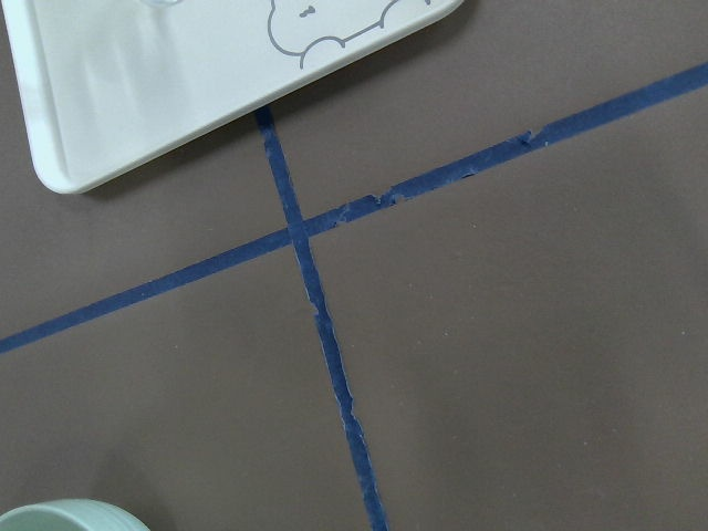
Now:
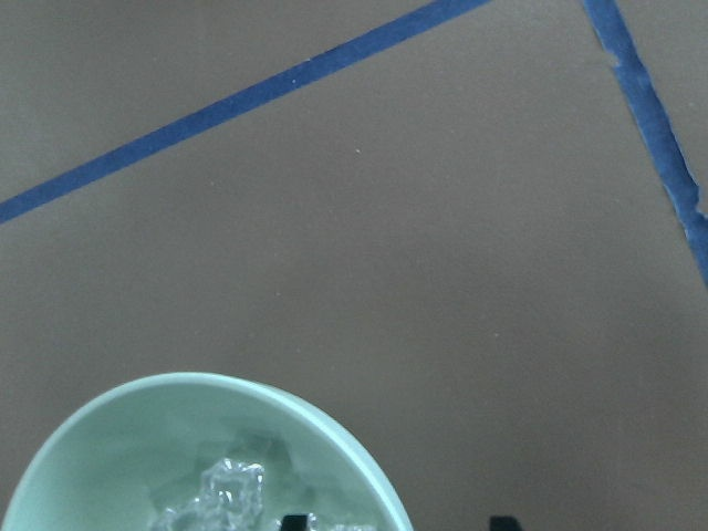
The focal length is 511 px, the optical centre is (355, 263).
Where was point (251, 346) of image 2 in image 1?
[118, 462]
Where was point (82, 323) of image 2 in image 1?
[27, 433]
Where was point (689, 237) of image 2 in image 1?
[346, 429]
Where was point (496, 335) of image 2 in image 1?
[245, 474]
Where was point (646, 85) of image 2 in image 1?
[330, 329]
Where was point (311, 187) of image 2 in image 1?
[151, 366]
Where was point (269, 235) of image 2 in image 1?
[128, 393]
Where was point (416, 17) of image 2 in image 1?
[211, 263]
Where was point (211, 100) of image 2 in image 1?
[97, 299]
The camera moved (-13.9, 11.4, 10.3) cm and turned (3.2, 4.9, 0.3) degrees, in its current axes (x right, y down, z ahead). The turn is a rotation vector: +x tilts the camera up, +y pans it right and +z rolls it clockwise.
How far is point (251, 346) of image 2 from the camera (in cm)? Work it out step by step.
In image 1: (118, 462)
Lens distortion: small
Corrected for the turn = (118, 462) rotated by (-3.2, -4.9, -0.3) degrees = (57, 507)
Shift in x = 57 − 251 = -194 px
Pixels from centre = 57 − 355 = -298 px
Depth = (focal length × move right − pixels from centre × move ahead) ÷ shift = (511 × (-13.9) − (-298) × 10.3) ÷ (-194) = (-7102.9 − (-3069.4)) ÷ (-194) = -4033.5 ÷ (-194) = 20.8 cm
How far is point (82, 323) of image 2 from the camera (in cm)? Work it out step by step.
In image 1: (27, 433)
Lens distortion: small
Corrected for the turn = (27, 433) rotated by (-3.2, -4.9, -0.3) degrees = (-46, 479)
Shift in y = 479 − 323 = 156 px
Pixels from centre = 479 − 263 = 216 px
Depth = (focal length × move down − pixels from centre × move ahead) ÷ shift = (511 × 11.4 − 216 × 10.3) ÷ 156 = (5825.4 − 2224.8) ÷ 156 = 3600.6 ÷ 156 = 23.1 cm
